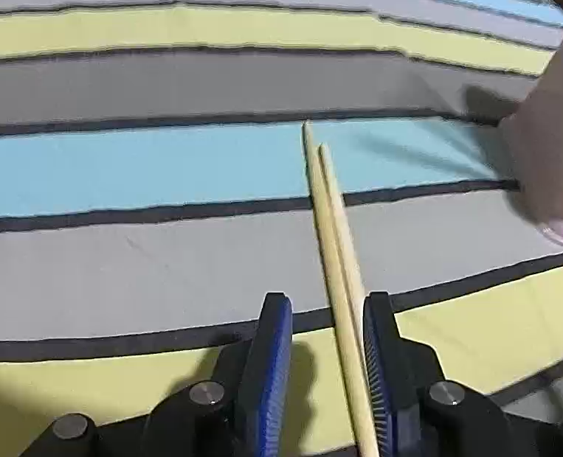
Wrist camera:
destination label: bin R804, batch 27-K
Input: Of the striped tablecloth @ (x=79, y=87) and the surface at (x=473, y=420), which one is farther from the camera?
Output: The striped tablecloth @ (x=79, y=87) is deeper.
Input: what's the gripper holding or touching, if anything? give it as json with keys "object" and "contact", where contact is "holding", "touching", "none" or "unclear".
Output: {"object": "two thin wooden sticks", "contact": "unclear"}
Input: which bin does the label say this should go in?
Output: bin R804
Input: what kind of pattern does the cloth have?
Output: it has wide stripes in yellow, grey and light blue, separated by thin dark bands.
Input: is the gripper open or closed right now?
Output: the gripper is open, with a clear gap between its two fingers.
